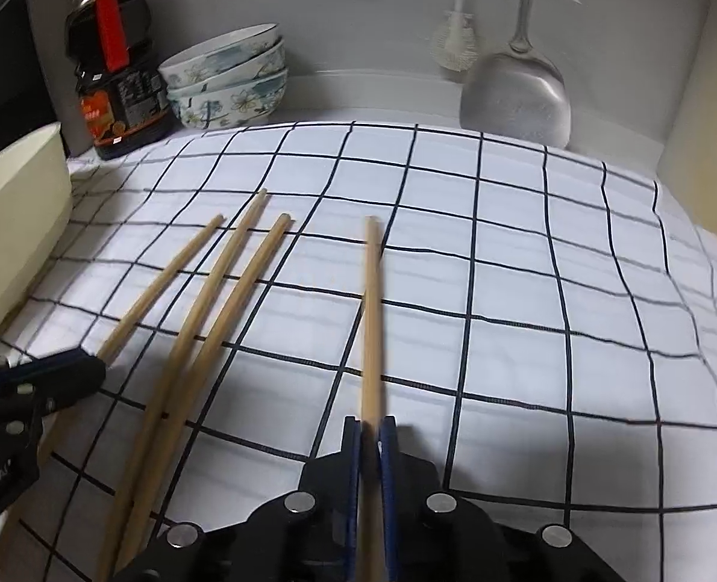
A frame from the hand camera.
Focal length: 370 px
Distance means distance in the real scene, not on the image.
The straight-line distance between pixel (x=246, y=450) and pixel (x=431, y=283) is eleven centimetres.
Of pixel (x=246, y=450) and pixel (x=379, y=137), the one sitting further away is pixel (x=379, y=137).
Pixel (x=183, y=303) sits seventeen centimetres from the camera.
